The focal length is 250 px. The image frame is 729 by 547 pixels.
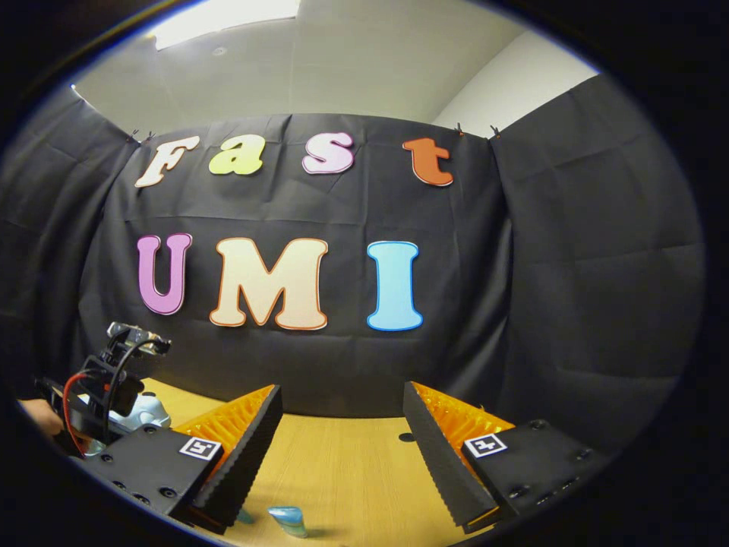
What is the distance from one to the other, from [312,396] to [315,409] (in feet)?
0.189

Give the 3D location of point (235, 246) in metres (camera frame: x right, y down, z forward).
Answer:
(-0.418, -0.103, 0.712)

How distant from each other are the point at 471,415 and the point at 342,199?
2.728ft

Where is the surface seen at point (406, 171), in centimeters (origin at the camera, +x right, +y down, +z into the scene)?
(17.7, -46.6, 89.7)

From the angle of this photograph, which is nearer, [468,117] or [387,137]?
[387,137]

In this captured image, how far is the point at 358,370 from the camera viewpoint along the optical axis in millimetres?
714

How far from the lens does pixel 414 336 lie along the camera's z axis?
0.762 meters

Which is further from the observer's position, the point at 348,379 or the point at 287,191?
the point at 287,191

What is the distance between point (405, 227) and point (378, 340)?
0.445m

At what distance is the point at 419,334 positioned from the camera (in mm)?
765

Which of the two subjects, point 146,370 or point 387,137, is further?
point 387,137

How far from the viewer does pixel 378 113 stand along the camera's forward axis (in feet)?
7.081

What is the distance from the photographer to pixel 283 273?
0.733 meters

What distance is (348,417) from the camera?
0.682 m

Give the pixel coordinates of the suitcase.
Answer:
(146, 416)

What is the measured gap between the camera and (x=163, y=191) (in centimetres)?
69.8

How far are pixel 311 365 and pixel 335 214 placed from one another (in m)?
0.568

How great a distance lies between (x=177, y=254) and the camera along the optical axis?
2.127ft
